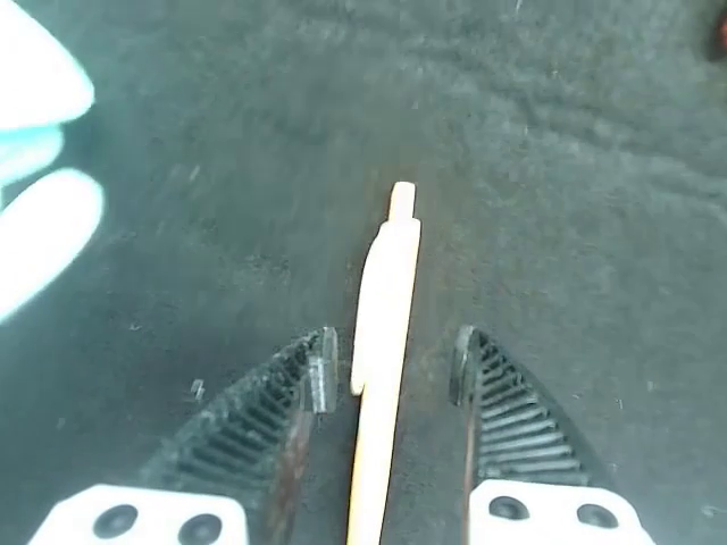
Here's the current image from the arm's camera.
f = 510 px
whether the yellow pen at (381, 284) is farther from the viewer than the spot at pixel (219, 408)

yes

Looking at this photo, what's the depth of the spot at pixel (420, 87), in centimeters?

15.4 centimeters

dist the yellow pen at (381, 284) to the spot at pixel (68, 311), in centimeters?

9.9 centimeters

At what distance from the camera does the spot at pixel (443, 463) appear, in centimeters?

18.5 centimeters

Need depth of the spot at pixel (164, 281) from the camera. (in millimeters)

163 millimeters

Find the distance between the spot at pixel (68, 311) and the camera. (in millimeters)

163 millimeters

